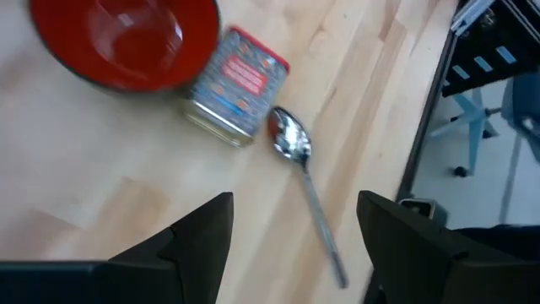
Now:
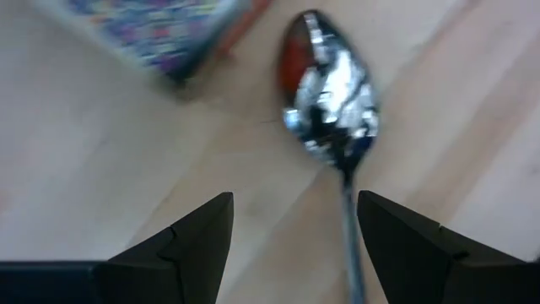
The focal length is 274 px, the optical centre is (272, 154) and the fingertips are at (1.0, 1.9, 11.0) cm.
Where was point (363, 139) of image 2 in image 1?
[307, 151]
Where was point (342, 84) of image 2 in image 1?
[293, 132]
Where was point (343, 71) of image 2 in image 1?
[292, 127]
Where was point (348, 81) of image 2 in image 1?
[295, 130]
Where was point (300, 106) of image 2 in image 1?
[279, 143]
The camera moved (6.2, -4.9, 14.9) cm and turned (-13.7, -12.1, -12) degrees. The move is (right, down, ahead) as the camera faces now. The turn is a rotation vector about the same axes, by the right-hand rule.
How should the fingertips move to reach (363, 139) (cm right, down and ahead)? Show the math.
Match in image 1: (307, 151)
Lens distortion: small
With the camera's turn undone = (307, 151) rotated by (13.7, 12.1, 12) degrees = (377, 97)
Disparity in y = 97 - 139 = -42 px
Pixels from centre = 97 - 154 = -57 px
Depth = (focal length * move down - pixels from centre * move ahead) / disparity = (274 * (-4.9) - (-57) * 14.9) / (-42) = (-1342.6 - (-849.3)) / (-42) = -493.3 / (-42) = 11.7 cm
Right of the camera = (x - centre x) * depth / focal length = (363 - 272) * 11.7 / 274 = 3.9 cm
Down from the camera = (y - centre y) * depth / focal length = (139 - 154) * 11.7 / 274 = -0.6 cm
Offset = (right, down, depth) - fingertips = (3.9, -0.6, 11.7) - (1.0, 1.9, 11.0) = (2.9, -2.5, 0.7) cm
Between the fingers? no
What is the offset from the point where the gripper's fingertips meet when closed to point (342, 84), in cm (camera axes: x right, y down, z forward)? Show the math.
Match in image 1: (293, 132)
Lens distortion: small
With the camera's turn undone = (293, 132) rotated by (13.7, 12.1, 12) degrees = (367, 73)
Disparity in x = 367 - 342 = 25 px
Pixels from centre = 367 - 272 = 95 px
Depth = (focal length * move right - pixels from centre * move ahead) / disparity = (274 * 6.2 - 95 * 14.9) / 25 = (1698.8 - 1415.5) / 25 = 283.3 / 25 = 11.3 cm
Right of the camera = (x - centre x) * depth / focal length = (342 - 272) * 11.3 / 274 = 2.9 cm
Down from the camera = (y - centre y) * depth / focal length = (84 - 154) * 11.3 / 274 = -2.9 cm
Offset = (right, down, depth) - fingertips = (2.9, -2.9, 11.3) - (1.0, 1.9, 11.0) = (1.9, -4.8, 0.3) cm
Between the fingers? no
